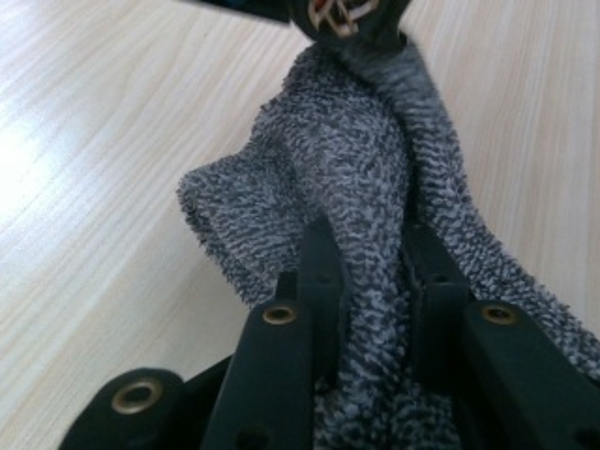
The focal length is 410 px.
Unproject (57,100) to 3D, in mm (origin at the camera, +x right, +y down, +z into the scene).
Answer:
(-138, -71, 240)

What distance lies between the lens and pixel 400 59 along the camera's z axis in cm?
9.4

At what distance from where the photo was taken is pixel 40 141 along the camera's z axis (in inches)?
8.73

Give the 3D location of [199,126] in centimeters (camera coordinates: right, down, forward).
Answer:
(-5.4, -5.3, 22.4)

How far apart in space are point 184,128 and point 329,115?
15.2cm

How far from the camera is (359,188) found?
0.279 feet

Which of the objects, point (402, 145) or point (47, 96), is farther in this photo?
point (47, 96)

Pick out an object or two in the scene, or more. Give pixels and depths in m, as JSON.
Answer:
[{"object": "grey knitted cloth", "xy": [349, 160], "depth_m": 0.087}]

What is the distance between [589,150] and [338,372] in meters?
0.205

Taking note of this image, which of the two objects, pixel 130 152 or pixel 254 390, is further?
pixel 130 152

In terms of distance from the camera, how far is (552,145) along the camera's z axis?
207 millimetres

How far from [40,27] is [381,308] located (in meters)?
0.315

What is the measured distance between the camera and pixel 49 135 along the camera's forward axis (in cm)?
22.4

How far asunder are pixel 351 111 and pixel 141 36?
23.6 centimetres

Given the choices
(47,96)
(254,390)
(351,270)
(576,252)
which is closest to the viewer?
(254,390)

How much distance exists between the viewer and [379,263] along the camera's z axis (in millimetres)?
81

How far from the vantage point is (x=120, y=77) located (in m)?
0.250

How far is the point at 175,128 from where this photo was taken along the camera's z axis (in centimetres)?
22.4
